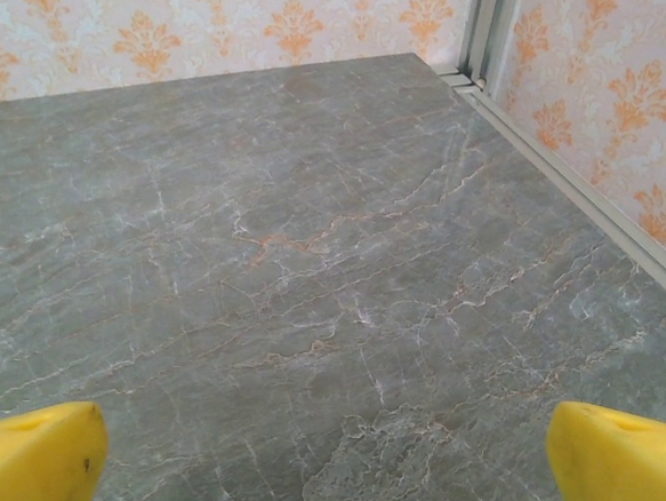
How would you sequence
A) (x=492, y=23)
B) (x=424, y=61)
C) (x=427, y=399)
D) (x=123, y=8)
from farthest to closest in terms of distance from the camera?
(x=424, y=61) → (x=492, y=23) → (x=123, y=8) → (x=427, y=399)

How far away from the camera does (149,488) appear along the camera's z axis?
0.173m

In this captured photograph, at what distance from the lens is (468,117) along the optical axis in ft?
1.274

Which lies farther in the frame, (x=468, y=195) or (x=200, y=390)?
(x=468, y=195)

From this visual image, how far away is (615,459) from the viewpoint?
2.91 inches

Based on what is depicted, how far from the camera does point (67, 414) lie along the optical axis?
0.081 metres

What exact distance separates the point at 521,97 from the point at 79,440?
493 millimetres

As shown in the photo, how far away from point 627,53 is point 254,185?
0.293 meters

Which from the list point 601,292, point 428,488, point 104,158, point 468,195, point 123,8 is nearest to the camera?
point 428,488

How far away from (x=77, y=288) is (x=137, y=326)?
50 mm

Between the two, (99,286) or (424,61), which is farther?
(424,61)

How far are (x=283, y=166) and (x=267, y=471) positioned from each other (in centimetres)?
21.8

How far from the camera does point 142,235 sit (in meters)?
0.280

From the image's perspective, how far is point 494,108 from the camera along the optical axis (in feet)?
1.453

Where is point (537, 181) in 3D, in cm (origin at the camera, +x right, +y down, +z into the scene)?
(14.6, -4.9, 32.1)

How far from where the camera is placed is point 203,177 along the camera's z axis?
324mm

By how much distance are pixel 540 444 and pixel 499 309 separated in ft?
0.235

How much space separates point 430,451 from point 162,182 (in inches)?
9.88

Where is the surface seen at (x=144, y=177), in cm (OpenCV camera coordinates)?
(-13.8, -5.3, 32.5)

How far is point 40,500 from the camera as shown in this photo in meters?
0.073

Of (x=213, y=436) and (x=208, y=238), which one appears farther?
(x=208, y=238)

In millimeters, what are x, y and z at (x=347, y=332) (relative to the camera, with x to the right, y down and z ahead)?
(7, 42, 227)

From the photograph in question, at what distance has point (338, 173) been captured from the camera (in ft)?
1.074
